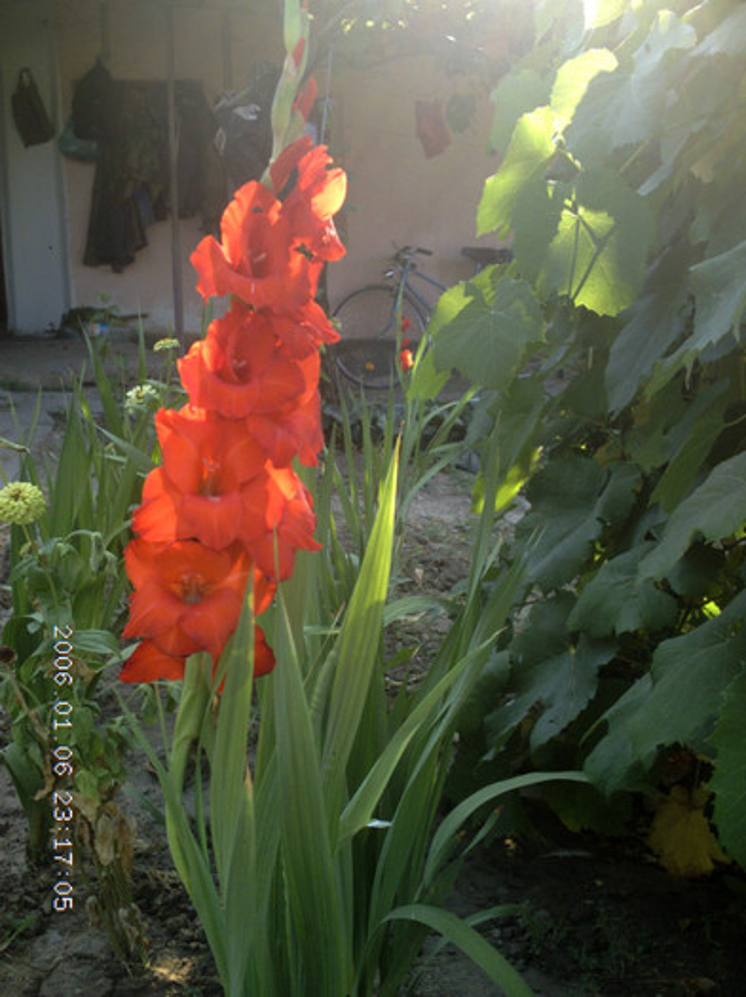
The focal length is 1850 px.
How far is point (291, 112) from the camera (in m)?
1.428
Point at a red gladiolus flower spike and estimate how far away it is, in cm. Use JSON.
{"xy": [242, 424], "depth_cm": 140.1}
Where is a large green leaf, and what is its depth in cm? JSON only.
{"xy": [357, 646], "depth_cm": 147.5}
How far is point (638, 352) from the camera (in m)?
1.623
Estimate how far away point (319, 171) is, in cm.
142.7
